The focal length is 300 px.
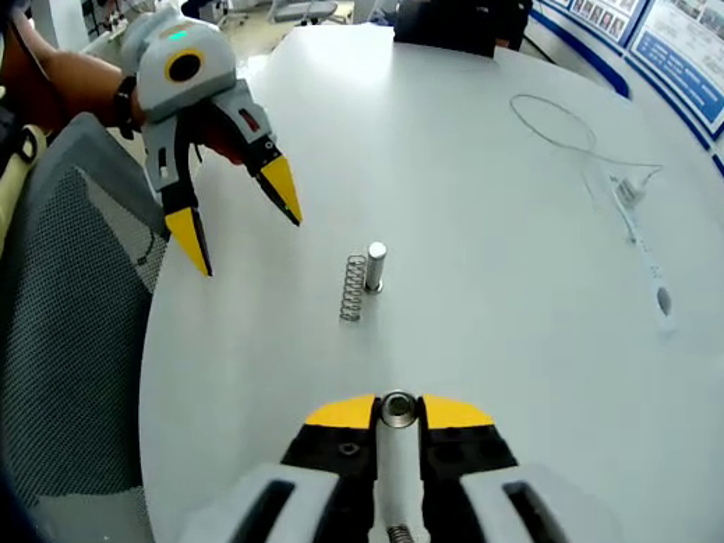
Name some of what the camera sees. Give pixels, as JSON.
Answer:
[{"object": "grey mesh chair", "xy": [62, 332]}]

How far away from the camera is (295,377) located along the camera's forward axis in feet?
0.677

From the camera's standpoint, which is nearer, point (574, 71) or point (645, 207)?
point (645, 207)

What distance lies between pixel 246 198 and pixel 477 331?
0.251 m

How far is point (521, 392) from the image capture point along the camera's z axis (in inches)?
7.86

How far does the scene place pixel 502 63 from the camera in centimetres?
47.1

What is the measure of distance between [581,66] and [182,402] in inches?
136.11

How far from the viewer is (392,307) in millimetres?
232

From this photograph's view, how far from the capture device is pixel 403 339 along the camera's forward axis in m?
0.221

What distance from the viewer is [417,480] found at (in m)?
0.173

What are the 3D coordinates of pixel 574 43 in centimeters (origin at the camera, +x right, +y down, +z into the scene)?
(209.1, -235.8, 172.6)

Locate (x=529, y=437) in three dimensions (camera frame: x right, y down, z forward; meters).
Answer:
(0.130, 0.138, 0.182)

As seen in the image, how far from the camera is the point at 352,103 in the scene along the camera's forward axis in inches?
13.94

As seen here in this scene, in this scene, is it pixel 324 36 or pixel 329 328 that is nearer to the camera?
pixel 329 328

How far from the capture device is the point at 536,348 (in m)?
0.216

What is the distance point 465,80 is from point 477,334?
0.434 m

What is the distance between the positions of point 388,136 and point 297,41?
0.397 meters

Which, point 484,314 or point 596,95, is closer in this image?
point 484,314
